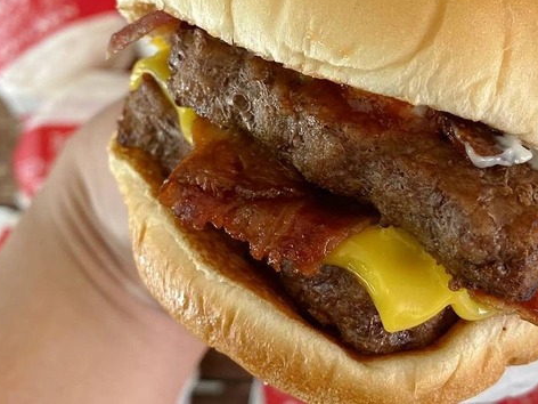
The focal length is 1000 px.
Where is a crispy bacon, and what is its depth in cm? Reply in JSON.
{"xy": [258, 200], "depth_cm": 19.0}
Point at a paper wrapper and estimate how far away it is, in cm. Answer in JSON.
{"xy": [47, 10], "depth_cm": 36.0}
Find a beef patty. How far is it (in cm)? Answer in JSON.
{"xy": [394, 166], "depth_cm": 18.2}
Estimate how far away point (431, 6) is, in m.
0.167
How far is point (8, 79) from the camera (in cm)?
35.7
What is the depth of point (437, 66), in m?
0.168
